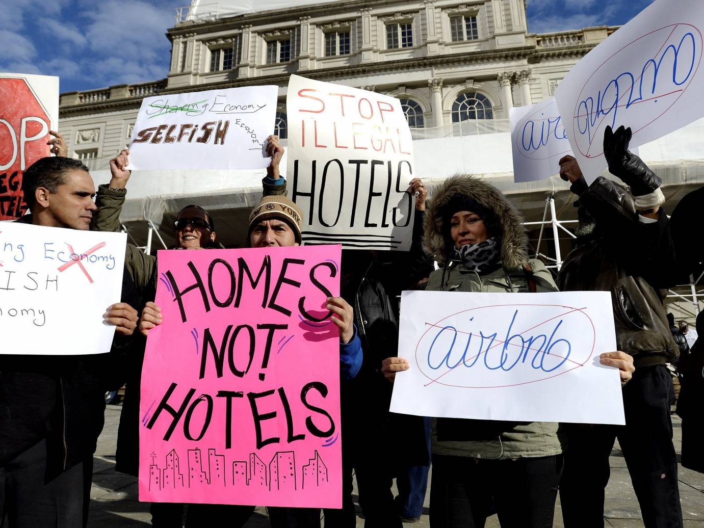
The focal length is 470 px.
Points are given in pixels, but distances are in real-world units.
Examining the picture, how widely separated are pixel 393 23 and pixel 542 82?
750cm

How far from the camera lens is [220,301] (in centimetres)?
171

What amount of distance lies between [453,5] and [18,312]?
2420cm

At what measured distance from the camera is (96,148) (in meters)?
23.1

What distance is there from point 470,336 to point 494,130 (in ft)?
26.2

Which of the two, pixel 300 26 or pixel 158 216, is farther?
pixel 300 26

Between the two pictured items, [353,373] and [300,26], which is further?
[300,26]

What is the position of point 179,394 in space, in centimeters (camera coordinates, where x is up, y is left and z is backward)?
(-45, 60, -162)

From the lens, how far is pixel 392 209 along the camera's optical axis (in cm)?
263

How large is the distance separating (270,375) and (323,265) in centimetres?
43

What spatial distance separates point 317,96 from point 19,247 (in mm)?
1813

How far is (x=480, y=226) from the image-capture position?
196cm

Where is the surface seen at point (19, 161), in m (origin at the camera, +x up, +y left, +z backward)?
(0.58, 1.89, -2.62)

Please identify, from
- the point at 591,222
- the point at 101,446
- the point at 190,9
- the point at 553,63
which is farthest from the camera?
the point at 190,9

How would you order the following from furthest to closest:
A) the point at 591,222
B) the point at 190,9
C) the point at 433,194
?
the point at 190,9, the point at 591,222, the point at 433,194

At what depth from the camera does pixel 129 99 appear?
23189 millimetres

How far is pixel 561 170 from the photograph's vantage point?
2604mm

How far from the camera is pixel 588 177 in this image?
7.15 ft

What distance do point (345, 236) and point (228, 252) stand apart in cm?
94

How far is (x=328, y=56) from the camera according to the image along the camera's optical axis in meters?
22.8

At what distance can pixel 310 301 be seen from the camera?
1.67m

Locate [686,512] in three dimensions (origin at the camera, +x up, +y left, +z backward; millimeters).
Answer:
(-1495, -2012, -2917)
